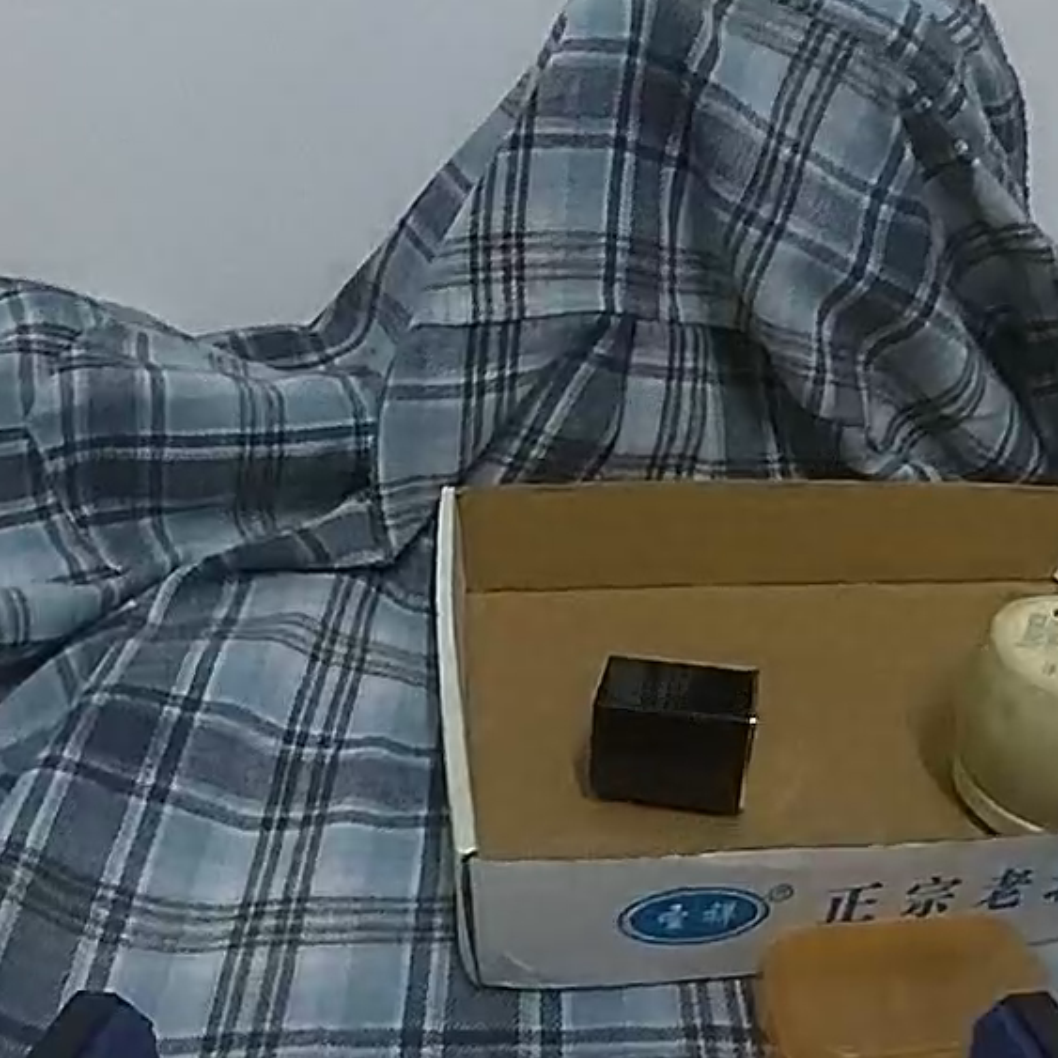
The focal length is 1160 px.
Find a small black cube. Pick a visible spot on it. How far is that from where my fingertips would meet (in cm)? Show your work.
Where the fingertips would meet: at (565, 988), depth ≈ 13.1 cm
Small black cube: at (666, 730), depth ≈ 28.6 cm
Ahead = object depth − fingertip depth = 28.6 − 13.1 = 15.5 cm
Right of the fingertips ≈ 2.5 cm
Down from the fingertips ≈ -2.4 cm
Straight-line distance = √(ahead² + right² + down²) = √(15.5² + 2.5² + (-2.4)²) = 15.9 cm
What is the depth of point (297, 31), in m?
0.425
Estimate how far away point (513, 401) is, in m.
0.357
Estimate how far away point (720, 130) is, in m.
0.328
